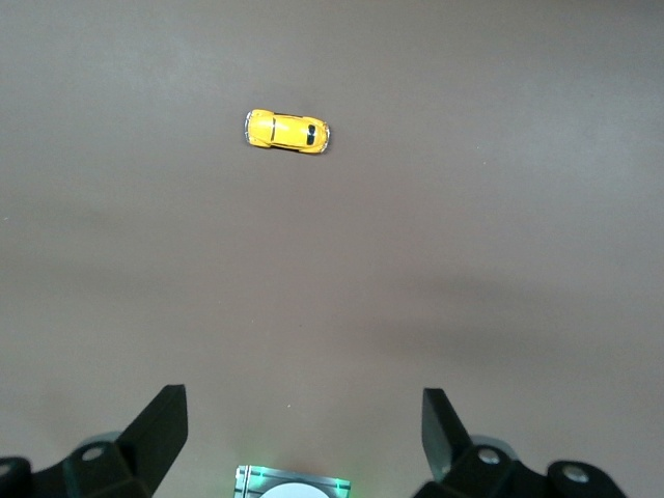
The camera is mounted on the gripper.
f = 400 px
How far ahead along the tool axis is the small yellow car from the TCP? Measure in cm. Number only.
38.4

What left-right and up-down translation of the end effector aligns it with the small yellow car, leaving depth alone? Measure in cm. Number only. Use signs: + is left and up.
(+2.6, +16.9)

